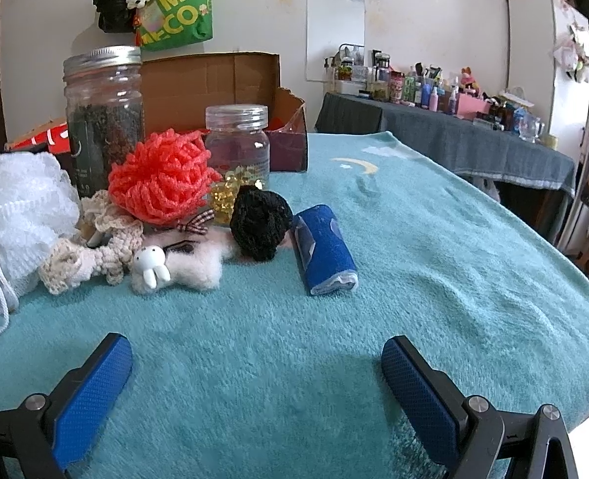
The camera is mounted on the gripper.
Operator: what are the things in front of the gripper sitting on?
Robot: a teal cloth
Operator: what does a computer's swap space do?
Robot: It uses disk space to hold memory pages that don't fit in RAM.
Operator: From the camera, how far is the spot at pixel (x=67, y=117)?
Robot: 150 mm
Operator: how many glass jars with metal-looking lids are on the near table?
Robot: There are two jars.
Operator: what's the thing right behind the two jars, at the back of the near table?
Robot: It's an open brown cardboard box.
